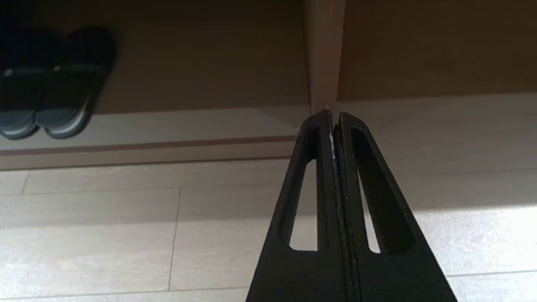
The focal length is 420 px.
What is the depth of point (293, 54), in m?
0.894
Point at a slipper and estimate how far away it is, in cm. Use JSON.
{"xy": [79, 74], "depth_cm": 83.2}
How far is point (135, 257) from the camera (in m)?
0.737
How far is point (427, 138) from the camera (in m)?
0.865
